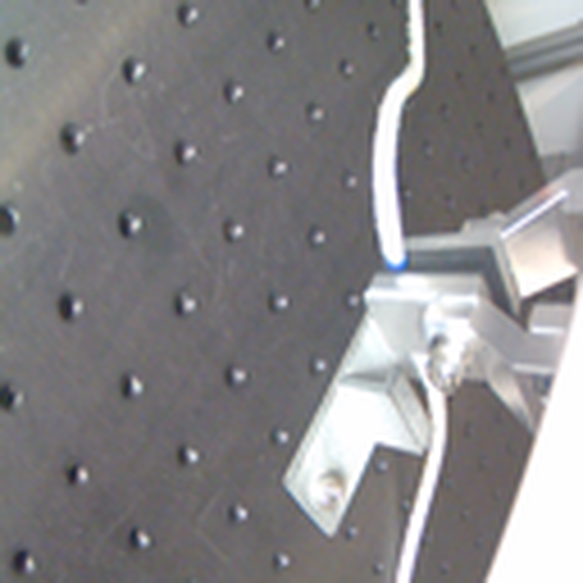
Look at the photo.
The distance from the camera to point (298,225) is 171mm.
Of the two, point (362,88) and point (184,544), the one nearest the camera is point (184,544).
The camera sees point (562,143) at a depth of 1006mm.
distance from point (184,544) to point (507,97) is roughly 266mm
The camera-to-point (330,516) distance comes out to 176mm.
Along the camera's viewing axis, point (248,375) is 157mm out.
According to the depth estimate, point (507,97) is 275mm from the camera.
